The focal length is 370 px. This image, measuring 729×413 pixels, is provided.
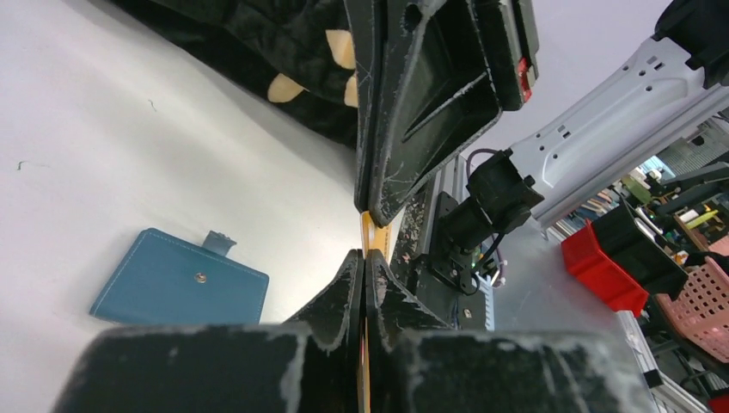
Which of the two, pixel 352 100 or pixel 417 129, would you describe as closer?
pixel 417 129

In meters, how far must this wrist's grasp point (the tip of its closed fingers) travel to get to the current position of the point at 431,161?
0.05

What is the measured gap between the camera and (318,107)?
1.553ft

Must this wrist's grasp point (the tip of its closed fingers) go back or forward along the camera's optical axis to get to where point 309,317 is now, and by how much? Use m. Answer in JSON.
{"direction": "back", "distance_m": 0.070}

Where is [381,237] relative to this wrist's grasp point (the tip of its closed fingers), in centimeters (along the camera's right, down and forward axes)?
(0.7, -0.6, 1.8)

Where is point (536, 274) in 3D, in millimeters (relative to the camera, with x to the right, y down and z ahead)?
(296, 120, 661)

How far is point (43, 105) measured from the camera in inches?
11.94

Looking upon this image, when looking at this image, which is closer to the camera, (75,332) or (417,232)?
(75,332)

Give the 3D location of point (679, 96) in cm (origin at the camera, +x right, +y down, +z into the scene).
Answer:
(31.5, -11.3, 37.5)

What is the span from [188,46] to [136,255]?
0.31 meters

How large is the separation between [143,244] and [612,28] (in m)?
0.75

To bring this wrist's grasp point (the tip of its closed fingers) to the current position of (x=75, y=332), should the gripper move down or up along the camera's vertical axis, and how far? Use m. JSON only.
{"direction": "down", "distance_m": 0.057}

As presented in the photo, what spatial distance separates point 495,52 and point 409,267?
0.34 m

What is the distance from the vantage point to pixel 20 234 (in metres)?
0.24

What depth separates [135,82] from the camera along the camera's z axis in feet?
1.25

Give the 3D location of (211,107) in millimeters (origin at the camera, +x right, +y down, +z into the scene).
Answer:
(-183, -115, 427)

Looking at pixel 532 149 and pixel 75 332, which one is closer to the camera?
pixel 75 332

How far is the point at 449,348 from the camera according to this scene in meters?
0.03

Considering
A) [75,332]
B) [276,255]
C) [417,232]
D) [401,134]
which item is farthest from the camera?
[417,232]

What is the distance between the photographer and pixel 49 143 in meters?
0.29

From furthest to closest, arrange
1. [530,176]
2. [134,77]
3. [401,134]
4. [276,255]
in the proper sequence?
[530,176], [134,77], [276,255], [401,134]

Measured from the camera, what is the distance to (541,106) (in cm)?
72.6

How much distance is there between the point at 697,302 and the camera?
1051 millimetres

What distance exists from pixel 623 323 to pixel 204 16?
0.91 metres

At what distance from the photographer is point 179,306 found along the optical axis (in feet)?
0.84

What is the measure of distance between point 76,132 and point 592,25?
738 mm

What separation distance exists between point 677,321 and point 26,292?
1466 mm
